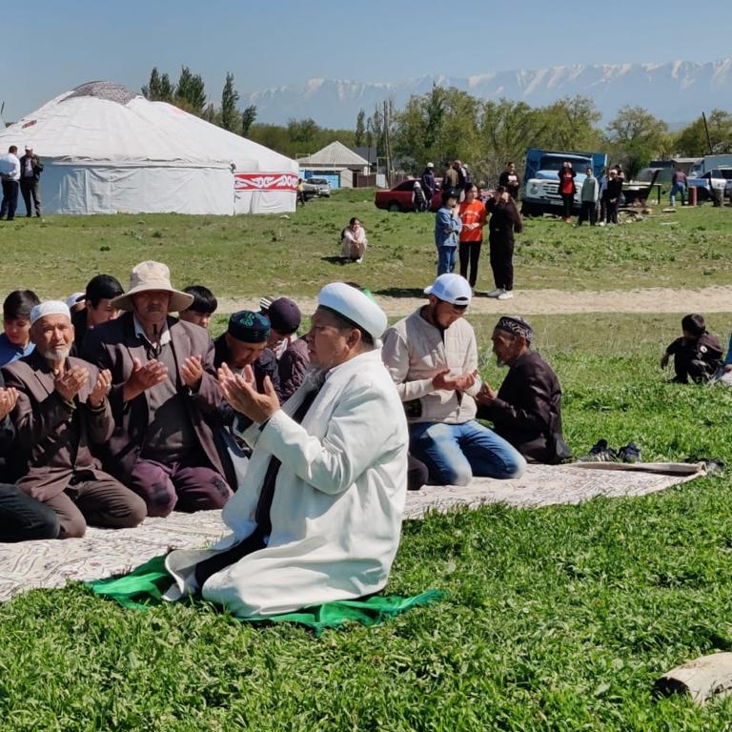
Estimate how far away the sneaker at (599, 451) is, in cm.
917.2
